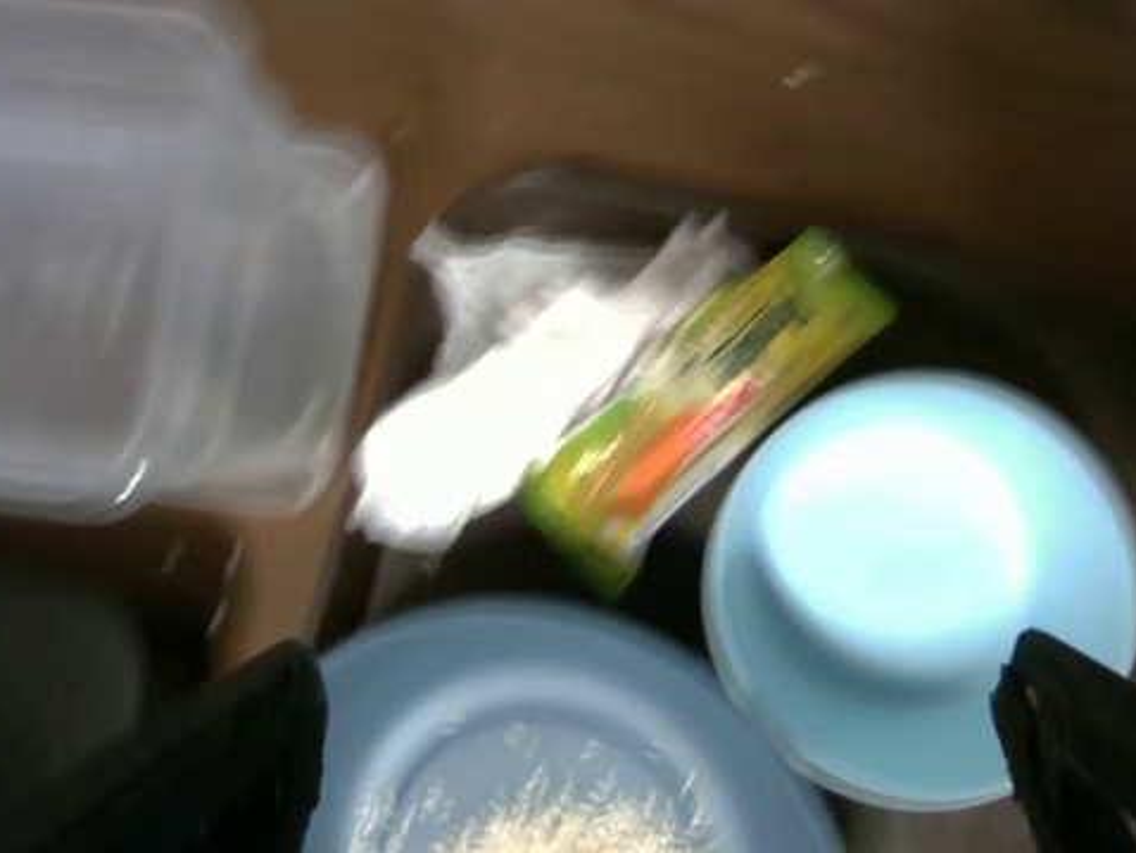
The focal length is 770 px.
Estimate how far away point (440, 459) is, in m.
0.246
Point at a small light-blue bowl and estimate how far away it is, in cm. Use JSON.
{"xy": [923, 533], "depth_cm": 26.3}
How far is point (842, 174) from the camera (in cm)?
28.6
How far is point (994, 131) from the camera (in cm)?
28.3
